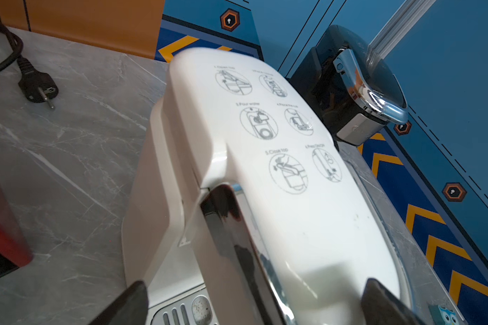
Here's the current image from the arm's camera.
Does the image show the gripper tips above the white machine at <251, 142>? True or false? False
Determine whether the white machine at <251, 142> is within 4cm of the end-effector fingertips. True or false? False
